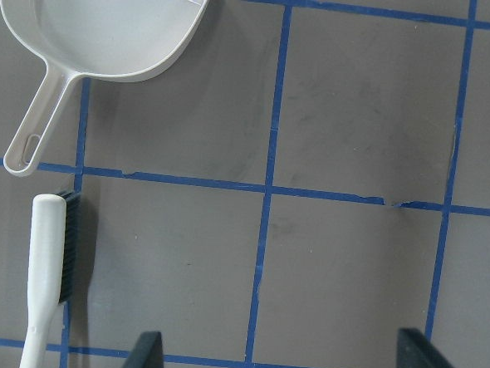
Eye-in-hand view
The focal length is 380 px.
Input: Report the distance the brush handle seen at (49,211) lies ahead of the fingertips along the gripper's heading. (Unit: inches) Digits only.
Output: 11.2
Input: What translation, sideways and vertical only, points the jaws at the brush handle seen at (49,211), in inches?
Output: left 9.5, then up 0.7
